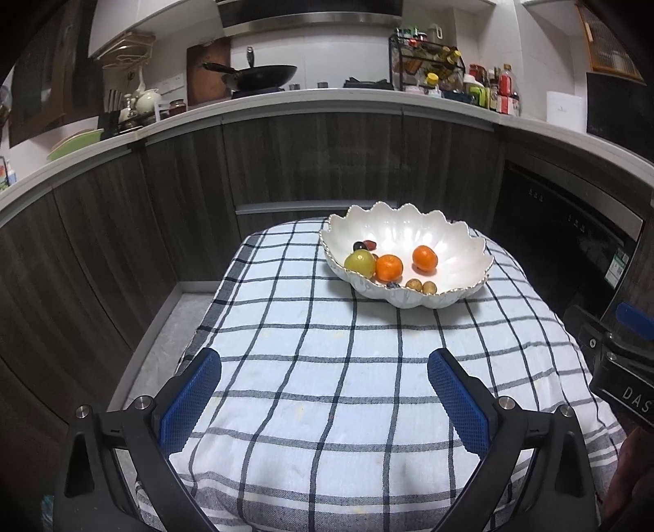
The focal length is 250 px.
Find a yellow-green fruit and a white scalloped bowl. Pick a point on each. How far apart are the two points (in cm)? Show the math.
Yellow-green fruit: at (360, 262), depth ≈ 36.1 cm
White scalloped bowl: at (450, 242), depth ≈ 43.4 cm
Difference across the image ≈ 19.5 cm
Depth difference = 43.4 − 36.1 = 7.3 cm
Total distance = √(difference across the image² + depth difference²) = √(19.5² + 7.3²) = 20.8 cm
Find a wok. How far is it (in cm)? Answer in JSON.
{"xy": [262, 76], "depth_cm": 71.2}
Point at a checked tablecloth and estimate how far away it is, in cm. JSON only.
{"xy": [327, 368], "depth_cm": 27.0}
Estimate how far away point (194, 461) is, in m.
0.169
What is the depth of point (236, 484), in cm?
15.8
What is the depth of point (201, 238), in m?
0.930
